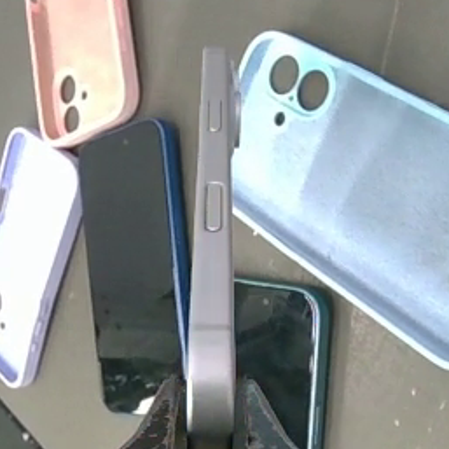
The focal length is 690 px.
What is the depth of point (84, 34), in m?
0.373
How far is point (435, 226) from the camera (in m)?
0.245
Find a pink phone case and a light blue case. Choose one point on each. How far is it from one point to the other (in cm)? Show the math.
Pink phone case: at (77, 6), depth ≈ 37.6 cm
Light blue case: at (430, 221), depth ≈ 24.7 cm
Offset in the image plane ≈ 20.6 cm
Depth offset = 37.6 − 24.7 = 12.9 cm
Distance = √(offset in the image plane² + depth offset²) = √(20.6² + 12.9²) = 24.3 cm
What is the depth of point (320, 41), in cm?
27.6
